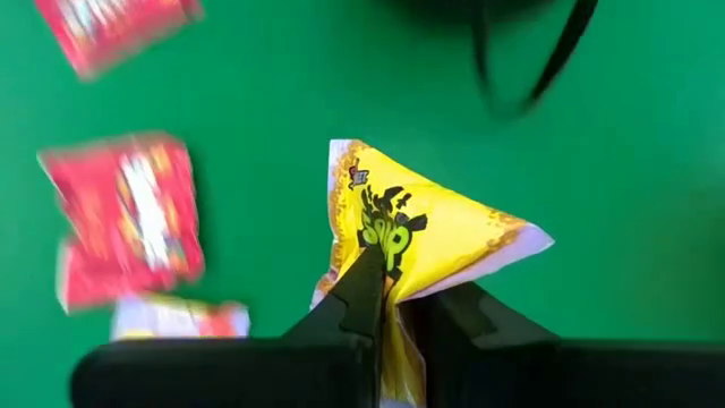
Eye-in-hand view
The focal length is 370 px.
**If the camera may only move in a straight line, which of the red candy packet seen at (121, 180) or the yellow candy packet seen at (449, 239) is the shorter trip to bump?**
the yellow candy packet

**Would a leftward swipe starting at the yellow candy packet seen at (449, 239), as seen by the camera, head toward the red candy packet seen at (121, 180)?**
yes

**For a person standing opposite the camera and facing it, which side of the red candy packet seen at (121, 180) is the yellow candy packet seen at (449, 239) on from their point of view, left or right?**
left

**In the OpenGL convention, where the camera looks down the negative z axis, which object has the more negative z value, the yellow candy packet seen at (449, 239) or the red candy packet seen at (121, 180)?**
the red candy packet

